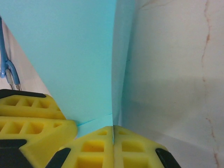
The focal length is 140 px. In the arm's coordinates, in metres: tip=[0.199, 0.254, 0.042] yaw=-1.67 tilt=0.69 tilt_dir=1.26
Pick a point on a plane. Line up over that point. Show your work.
Plane: at (70, 52)
Spot straight below the gripper: (136, 114)
Gap right in the picture ≈ -0.033 m
Gap up in the picture ≈ 0.052 m
Picture right, in the arm's axes = (cos(yaw), sin(yaw)) = (cos(-1.67), sin(-1.67)) = (-0.099, -0.995)
Picture up, in the arm's axes = (-sin(yaw), cos(yaw)) = (0.995, -0.099)
Move = gap right × picture right + gap up × picture up = -0.033 × (-0.099, -0.995) + 0.052 × (0.995, -0.099) = (0.055, 0.028) m
Target = tip + move = (0.199, 0.254) + (0.055, 0.028) = (0.254, 0.282) m
Length of the move = √(0.055² + 0.028²) = 0.062 m
Lined up to begin with (within 0.02 m)? 0.062 ≥ 0.02, so no
